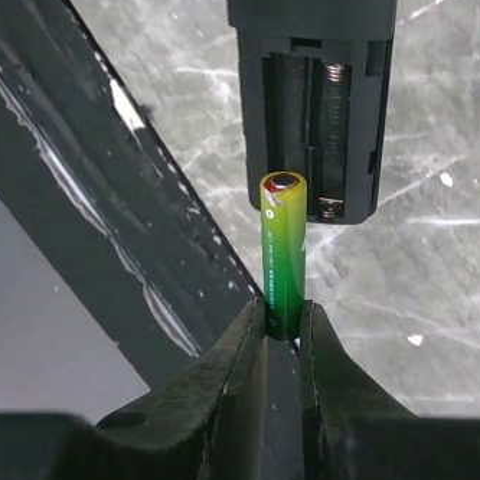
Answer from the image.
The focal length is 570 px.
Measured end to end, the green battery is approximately 1.5 inches.
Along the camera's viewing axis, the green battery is 4.8 inches out.
